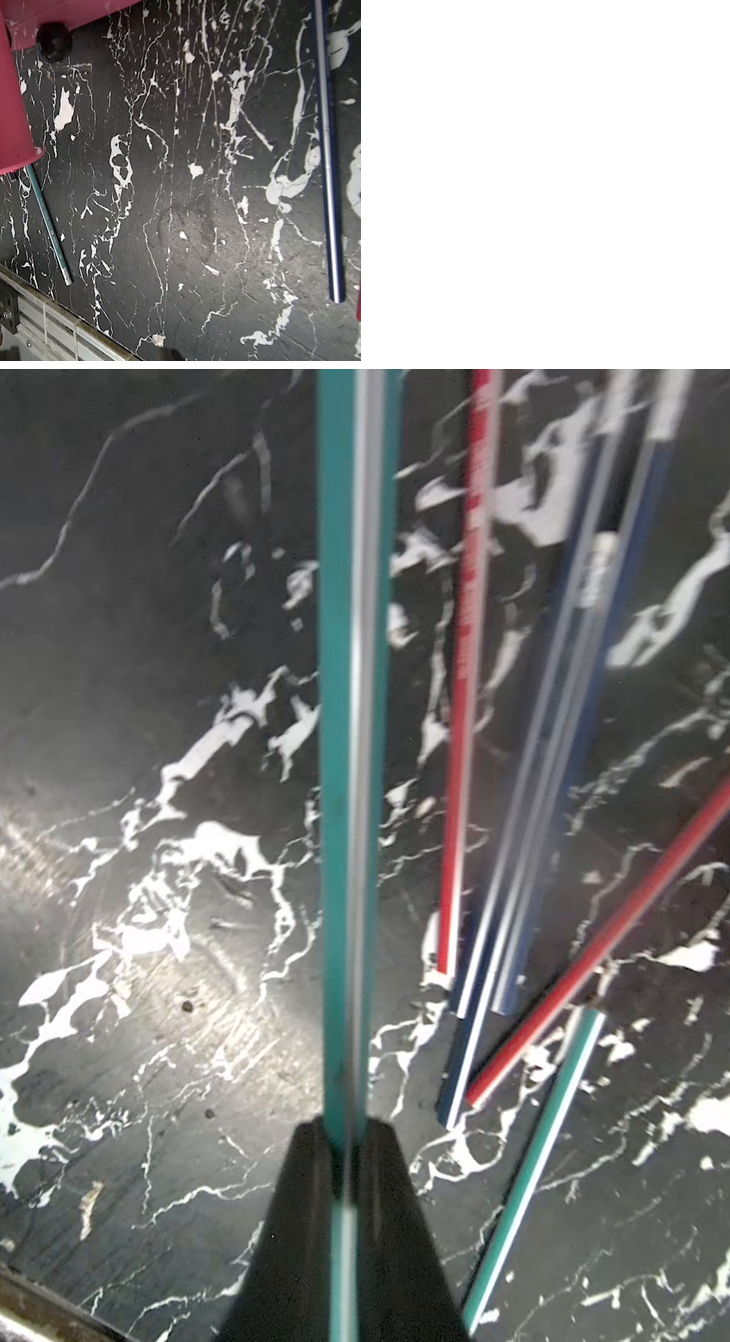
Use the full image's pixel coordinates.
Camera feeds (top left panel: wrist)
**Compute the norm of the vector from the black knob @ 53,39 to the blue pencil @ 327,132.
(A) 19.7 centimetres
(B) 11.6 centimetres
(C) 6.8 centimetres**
(A)

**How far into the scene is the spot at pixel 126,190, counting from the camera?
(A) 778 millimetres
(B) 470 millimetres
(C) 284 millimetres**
(C)

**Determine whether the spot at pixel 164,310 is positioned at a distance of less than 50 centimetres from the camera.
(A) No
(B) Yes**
(B)

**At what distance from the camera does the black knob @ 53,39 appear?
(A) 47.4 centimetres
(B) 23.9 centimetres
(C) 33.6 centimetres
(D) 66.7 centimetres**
(B)

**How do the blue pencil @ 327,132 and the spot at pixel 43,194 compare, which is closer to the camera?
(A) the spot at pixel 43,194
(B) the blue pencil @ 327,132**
(B)

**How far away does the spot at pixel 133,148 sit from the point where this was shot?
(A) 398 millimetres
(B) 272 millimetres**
(B)

